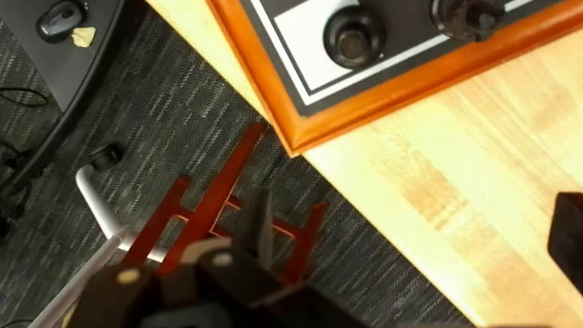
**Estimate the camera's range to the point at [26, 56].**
140.7 centimetres

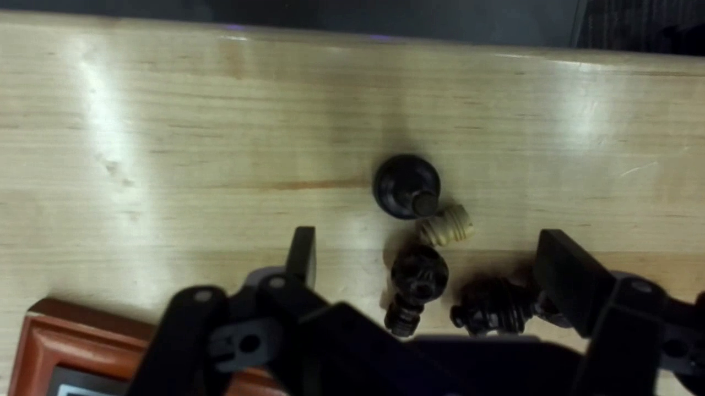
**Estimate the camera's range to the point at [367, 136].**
18.8 centimetres

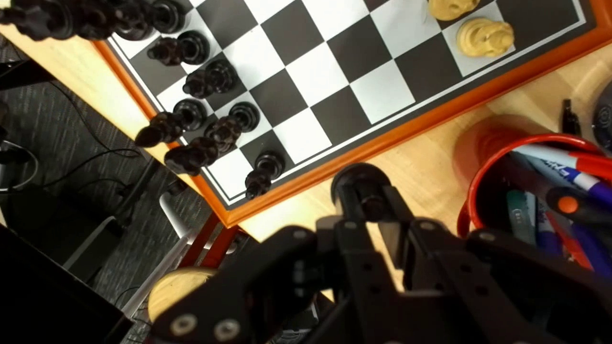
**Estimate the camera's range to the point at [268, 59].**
29.3 centimetres

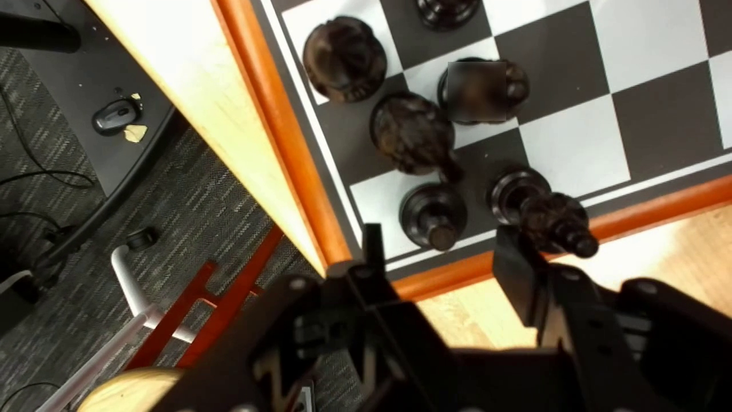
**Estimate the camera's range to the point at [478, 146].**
18.6 centimetres

